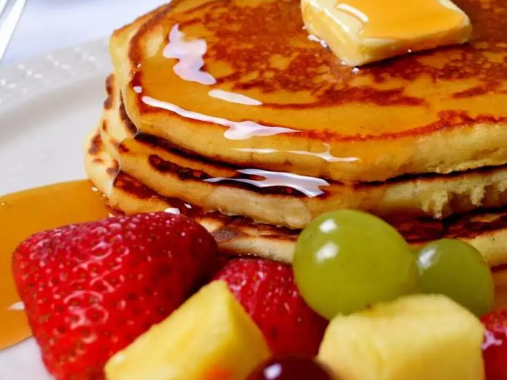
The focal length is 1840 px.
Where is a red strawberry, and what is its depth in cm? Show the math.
Position in the image: (106, 287)
Opposite edges: (34, 334), (203, 227)
Size in the image = sqrt((203 - 34)**2 + (334 - 227)**2) = 200 px
True size ~ 4.2 cm
Distance from the camera = focal length * true size / size in the image = 1840 * 4.2 / 200 = 38.6 cm
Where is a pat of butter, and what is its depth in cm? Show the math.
Position in the image: (383, 18)
Opposite edges: (304, 16), (470, 20)
Size in the image = sqrt((470 - 304)**2 + (20 - 16)**2) = 166 px
True size ~ 4.0 cm
Distance from the camera = focal length * true size / size in the image = 1840 * 4.0 / 166 = 44.3 cm
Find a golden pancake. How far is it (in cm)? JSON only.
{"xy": [367, 196], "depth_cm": 40.8}
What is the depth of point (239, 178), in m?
0.415
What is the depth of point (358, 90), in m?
0.426
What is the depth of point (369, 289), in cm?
37.0
